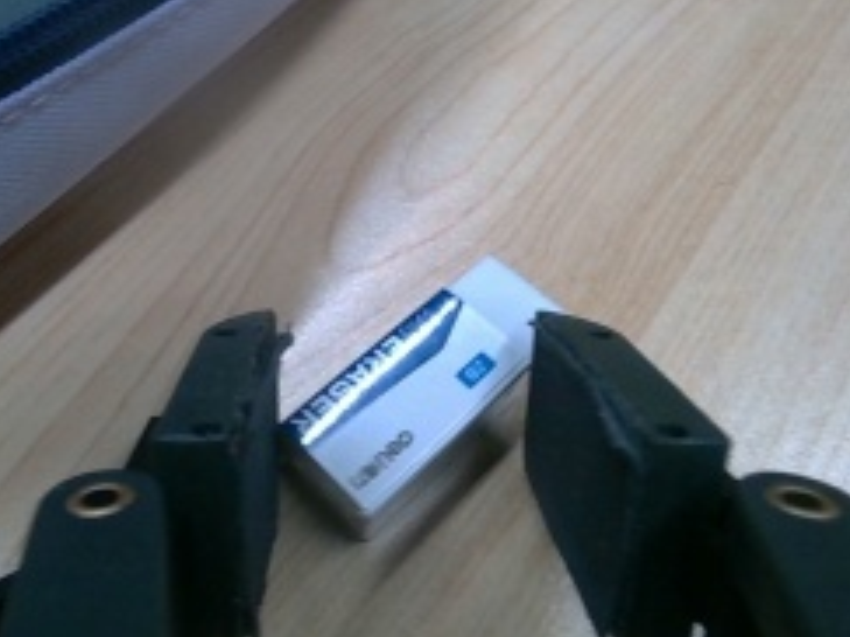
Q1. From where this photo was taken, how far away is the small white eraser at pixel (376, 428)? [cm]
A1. 10.4 centimeters.

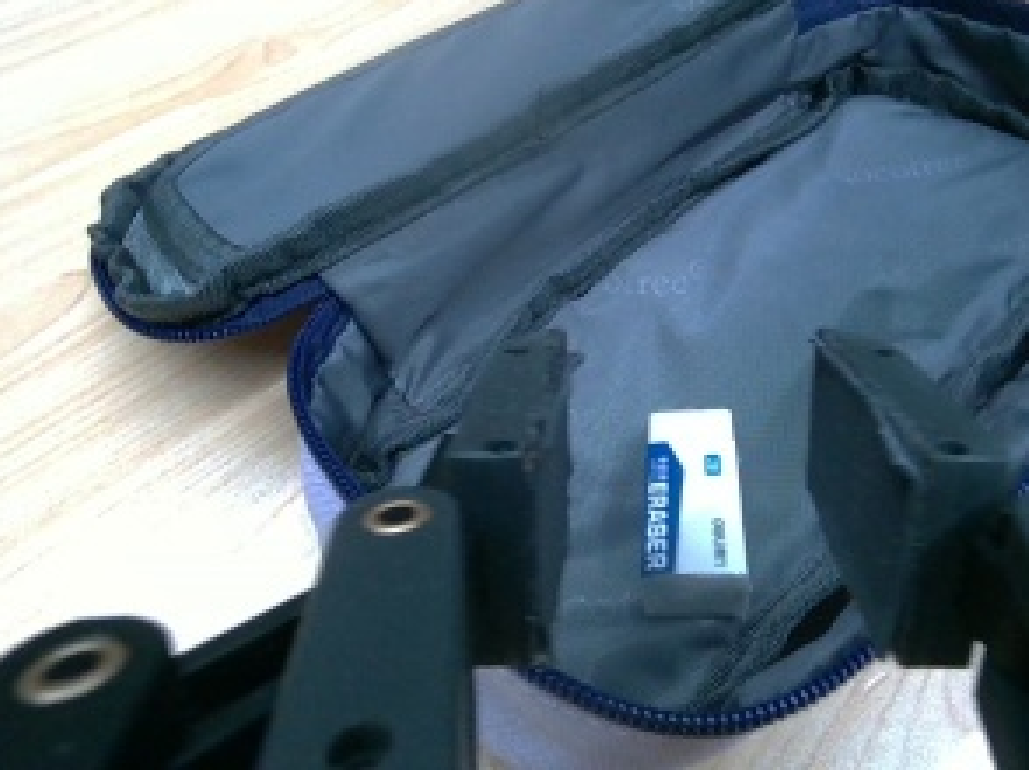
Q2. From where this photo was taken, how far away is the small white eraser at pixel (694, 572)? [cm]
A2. 13.2 centimeters.

